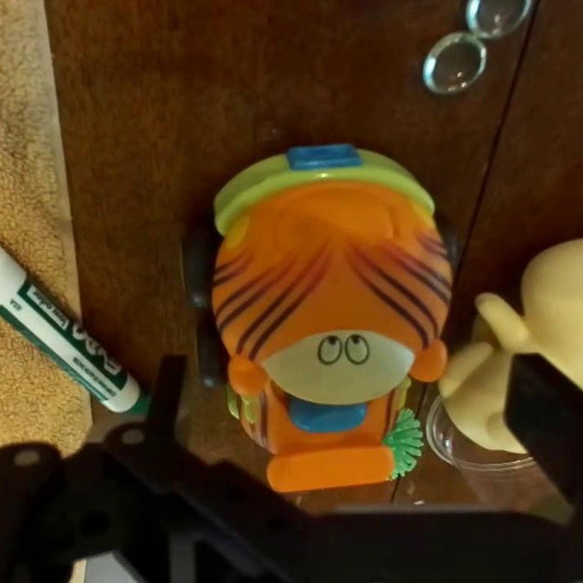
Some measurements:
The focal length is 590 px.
- length of the car toy (cm): 12.5
- the car toy vs the marker closest: car toy
- the car toy - width (cm): 7.1
- distance from the car toy seen at column 329, row 284 to the marker seen at column 50, row 324 (cm): 11.1
- distance from camera to the table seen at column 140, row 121 (cm): 18.9
